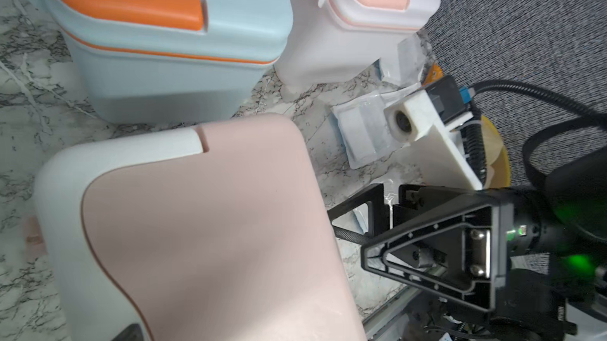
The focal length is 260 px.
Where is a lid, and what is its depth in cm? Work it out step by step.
Location: (169, 2)
Edges: (47, 7), (290, 7)
Size in pixels = 290 − 47 = 243 px
Physical size ≈ 14.6 cm
Distance from the camera = focal length × physical size ÷ size in pixels = 260 × 14.6 ÷ 243 = 15.6 cm
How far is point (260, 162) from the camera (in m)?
0.153
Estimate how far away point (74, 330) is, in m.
0.109
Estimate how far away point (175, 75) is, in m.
0.194
